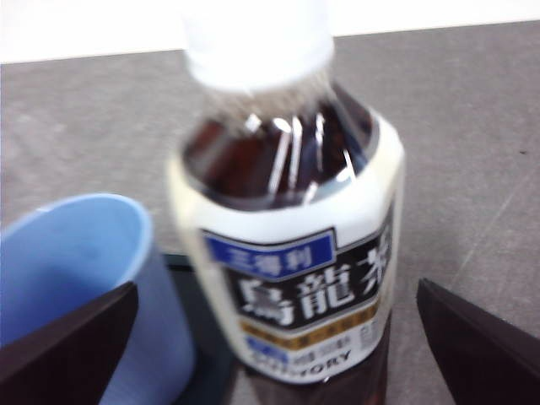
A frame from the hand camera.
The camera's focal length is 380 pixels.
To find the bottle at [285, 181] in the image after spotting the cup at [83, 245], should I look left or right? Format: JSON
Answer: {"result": "right"}
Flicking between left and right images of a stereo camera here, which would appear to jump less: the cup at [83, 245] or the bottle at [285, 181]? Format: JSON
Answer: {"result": "the cup"}
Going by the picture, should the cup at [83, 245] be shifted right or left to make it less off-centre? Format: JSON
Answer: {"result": "right"}
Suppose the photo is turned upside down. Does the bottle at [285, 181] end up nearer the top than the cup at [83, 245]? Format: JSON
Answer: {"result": "no"}
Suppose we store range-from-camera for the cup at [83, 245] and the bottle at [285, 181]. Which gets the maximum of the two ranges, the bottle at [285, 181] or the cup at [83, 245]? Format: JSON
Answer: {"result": "the cup"}
